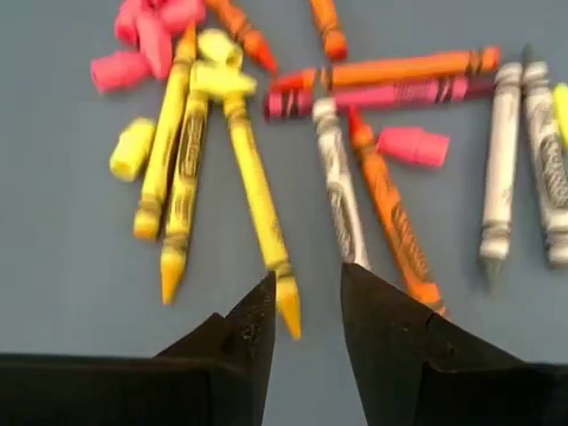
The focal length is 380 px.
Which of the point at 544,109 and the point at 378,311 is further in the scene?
the point at 544,109

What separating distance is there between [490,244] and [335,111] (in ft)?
0.242

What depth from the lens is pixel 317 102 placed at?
0.149m

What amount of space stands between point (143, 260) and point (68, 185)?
43 mm

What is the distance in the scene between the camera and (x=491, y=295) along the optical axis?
0.450 feet

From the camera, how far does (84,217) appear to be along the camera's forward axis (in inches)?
5.47

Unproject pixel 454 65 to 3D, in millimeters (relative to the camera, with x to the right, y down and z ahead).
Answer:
(68, -58, 155)

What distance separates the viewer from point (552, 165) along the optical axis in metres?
0.143

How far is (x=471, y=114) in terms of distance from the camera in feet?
0.516

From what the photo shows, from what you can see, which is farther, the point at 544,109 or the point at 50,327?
the point at 544,109

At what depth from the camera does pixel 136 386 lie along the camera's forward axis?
1.32 inches

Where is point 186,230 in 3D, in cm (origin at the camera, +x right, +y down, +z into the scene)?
(-3.5, 0.6, 13.5)

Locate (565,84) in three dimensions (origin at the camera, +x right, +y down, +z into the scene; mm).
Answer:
(115, -53, 162)

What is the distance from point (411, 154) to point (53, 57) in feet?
0.501

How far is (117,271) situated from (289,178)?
7.2 centimetres

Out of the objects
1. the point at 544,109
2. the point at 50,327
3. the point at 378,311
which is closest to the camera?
the point at 378,311

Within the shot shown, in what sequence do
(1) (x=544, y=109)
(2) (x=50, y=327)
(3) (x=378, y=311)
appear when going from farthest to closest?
(1) (x=544, y=109), (2) (x=50, y=327), (3) (x=378, y=311)

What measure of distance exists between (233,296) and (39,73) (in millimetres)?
124

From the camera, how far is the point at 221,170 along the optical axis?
0.146 m

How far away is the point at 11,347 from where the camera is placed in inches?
4.93

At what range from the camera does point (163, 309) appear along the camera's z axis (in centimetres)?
13.1
